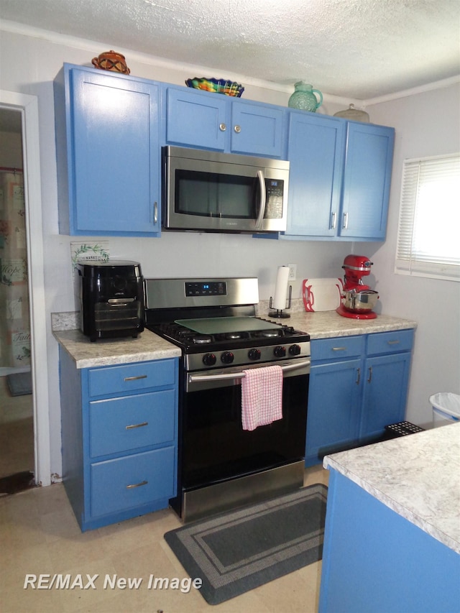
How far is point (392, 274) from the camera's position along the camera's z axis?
3316 mm

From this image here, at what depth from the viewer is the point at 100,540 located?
84.9 inches

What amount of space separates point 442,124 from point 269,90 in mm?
1144

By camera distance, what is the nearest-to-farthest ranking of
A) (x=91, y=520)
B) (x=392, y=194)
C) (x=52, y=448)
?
(x=91, y=520), (x=52, y=448), (x=392, y=194)

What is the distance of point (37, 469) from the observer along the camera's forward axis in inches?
101

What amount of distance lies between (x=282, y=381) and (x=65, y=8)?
2.06 meters

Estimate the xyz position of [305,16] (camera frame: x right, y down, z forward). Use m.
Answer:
(0.34, -1.29, 2.00)

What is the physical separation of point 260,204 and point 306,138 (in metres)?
0.60

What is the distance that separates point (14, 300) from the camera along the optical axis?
14.4ft

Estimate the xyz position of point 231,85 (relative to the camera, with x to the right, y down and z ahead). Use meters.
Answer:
(0.01, -1.24, 2.52)

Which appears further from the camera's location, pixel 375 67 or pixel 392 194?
pixel 392 194

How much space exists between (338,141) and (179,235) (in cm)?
123

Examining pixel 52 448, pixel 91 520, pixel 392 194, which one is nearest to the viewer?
pixel 91 520

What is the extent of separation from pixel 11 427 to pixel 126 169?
217 cm

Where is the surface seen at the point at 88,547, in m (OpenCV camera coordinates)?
(-0.67, 1.13, 2.10)

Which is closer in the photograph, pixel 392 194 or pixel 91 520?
pixel 91 520

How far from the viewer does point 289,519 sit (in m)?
2.35

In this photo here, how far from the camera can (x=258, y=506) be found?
246cm

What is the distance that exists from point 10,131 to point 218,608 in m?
4.16

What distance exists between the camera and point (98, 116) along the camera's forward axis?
215 cm

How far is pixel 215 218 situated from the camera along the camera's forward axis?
8.23 ft

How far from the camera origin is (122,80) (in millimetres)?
2184

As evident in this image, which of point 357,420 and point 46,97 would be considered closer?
point 46,97
